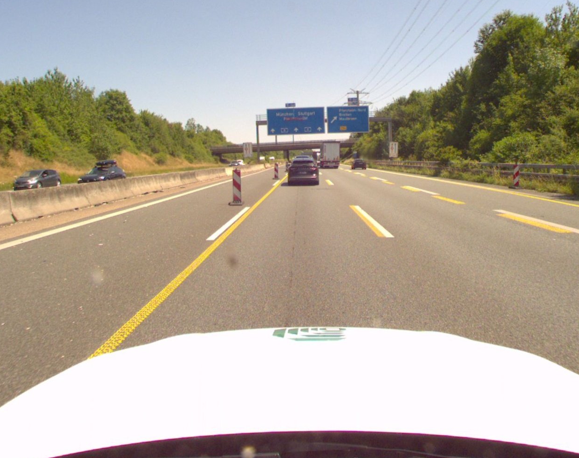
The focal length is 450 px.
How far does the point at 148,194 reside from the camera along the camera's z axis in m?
21.1

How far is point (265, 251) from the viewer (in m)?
7.76

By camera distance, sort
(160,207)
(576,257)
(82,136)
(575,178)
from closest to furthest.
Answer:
1. (576,257)
2. (160,207)
3. (575,178)
4. (82,136)

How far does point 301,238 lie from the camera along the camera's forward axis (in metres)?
8.71

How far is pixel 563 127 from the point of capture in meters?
24.5

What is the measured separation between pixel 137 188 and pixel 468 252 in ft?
54.5

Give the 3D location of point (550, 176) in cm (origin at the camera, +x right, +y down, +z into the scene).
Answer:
(1207, -239, 2033)

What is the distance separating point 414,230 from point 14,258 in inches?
286

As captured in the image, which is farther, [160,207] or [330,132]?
[330,132]

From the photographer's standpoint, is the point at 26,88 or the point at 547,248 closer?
the point at 547,248

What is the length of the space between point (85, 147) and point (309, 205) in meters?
62.8

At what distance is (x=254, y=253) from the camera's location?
749 cm

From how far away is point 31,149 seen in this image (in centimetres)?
5318

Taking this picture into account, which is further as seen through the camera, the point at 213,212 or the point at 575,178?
the point at 575,178

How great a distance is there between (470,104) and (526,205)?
38.8 metres

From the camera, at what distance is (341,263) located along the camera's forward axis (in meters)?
6.85

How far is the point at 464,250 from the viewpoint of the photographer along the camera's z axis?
7389mm

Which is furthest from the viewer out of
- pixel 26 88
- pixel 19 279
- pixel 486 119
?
pixel 26 88

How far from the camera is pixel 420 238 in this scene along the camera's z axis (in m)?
8.46

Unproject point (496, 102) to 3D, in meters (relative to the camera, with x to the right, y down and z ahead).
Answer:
(19.23, -11.56, 39.97)

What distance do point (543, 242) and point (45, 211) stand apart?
41.3 ft

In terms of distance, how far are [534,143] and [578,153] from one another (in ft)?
15.5

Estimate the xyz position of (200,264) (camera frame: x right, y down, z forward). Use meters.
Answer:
(-1.29, 0.47, 6.91)
